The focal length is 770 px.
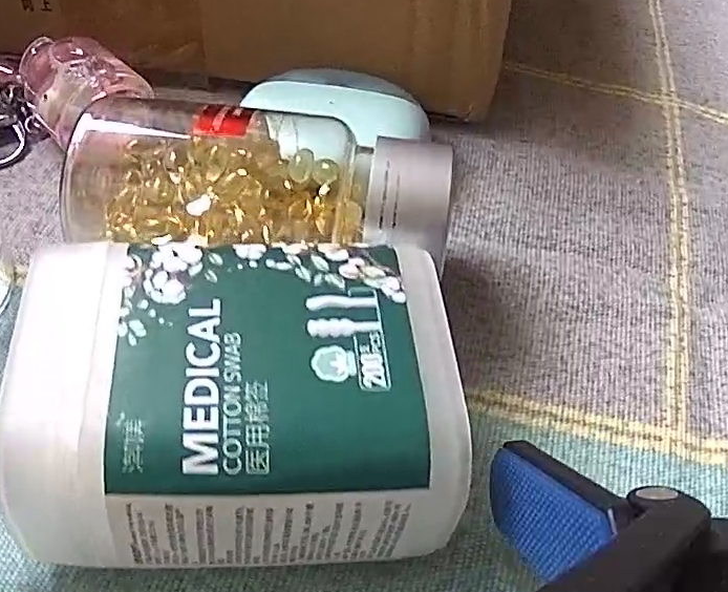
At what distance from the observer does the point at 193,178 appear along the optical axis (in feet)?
0.599

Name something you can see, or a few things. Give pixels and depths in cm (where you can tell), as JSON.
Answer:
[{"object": "pale blue case", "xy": [332, 104]}, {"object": "green label", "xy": [237, 414], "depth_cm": 13.0}]

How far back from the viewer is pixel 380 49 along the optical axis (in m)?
0.241

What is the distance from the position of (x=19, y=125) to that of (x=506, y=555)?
20.5 cm

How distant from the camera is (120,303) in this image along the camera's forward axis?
0.144 meters

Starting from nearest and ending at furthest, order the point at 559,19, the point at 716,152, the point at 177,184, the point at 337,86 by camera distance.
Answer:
the point at 177,184 < the point at 337,86 < the point at 716,152 < the point at 559,19

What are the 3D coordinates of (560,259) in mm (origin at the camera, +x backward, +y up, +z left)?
(-222, 10, -57)

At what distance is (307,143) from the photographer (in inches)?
7.25

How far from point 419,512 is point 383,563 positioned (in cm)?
3.1

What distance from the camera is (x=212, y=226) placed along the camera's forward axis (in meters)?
0.182

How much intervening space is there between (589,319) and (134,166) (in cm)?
12.6

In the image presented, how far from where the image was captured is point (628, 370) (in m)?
0.197

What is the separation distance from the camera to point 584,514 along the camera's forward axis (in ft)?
0.345

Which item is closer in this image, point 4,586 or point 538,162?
point 4,586

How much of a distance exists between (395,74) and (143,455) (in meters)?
0.164

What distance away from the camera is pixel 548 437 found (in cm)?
18.3

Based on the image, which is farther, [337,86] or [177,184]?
[337,86]

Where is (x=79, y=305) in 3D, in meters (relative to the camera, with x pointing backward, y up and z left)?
(-0.142, -0.002, 0.054)
